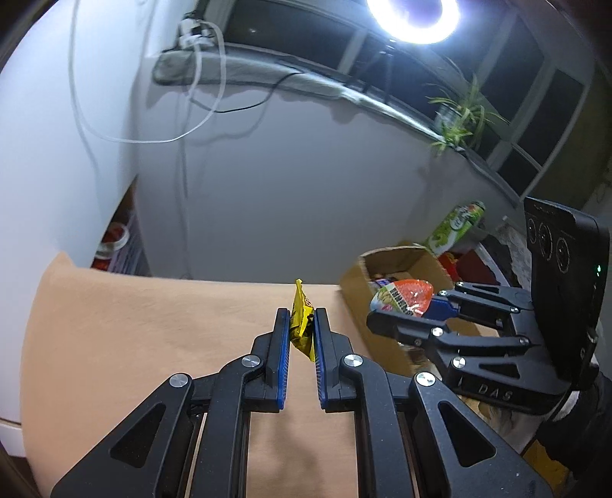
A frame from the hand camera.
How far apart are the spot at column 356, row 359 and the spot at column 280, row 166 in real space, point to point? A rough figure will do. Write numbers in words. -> twenty-three inches
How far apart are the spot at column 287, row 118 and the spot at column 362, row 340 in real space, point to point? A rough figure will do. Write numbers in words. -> nineteen inches
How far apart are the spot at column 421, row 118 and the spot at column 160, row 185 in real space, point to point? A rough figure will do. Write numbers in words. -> thirty-three inches
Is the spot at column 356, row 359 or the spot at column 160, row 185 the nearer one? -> the spot at column 356, row 359
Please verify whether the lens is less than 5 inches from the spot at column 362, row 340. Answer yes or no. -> no
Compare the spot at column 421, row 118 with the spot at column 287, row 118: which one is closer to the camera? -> the spot at column 287, row 118
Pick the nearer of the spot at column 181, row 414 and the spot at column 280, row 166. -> the spot at column 181, row 414
